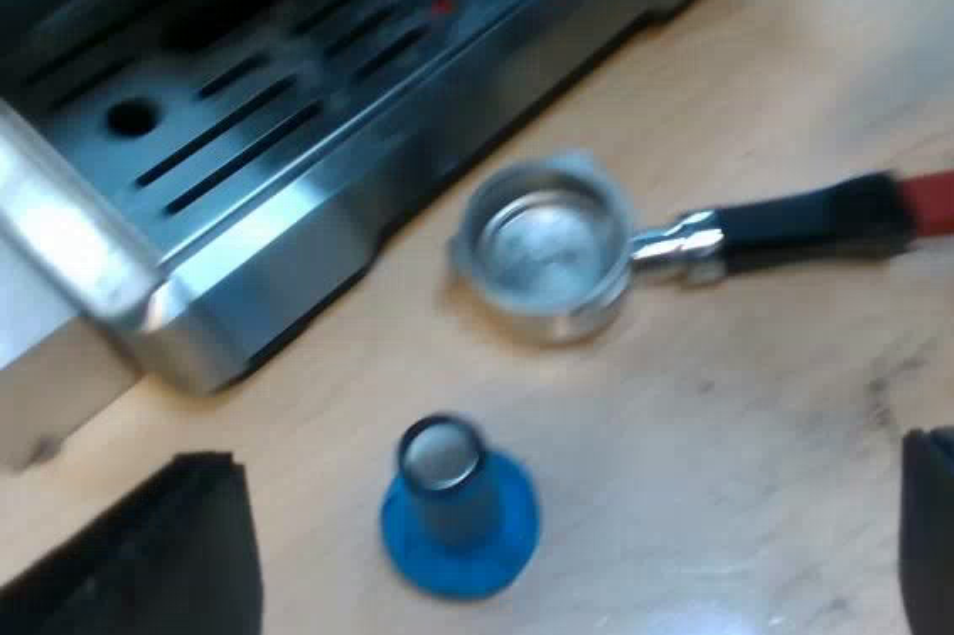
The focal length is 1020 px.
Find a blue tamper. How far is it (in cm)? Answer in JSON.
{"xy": [457, 507], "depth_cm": 27.6}
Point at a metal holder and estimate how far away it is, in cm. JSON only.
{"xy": [543, 243], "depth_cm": 36.4}
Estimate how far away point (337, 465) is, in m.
0.345
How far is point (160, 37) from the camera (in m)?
0.365
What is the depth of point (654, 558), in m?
0.329
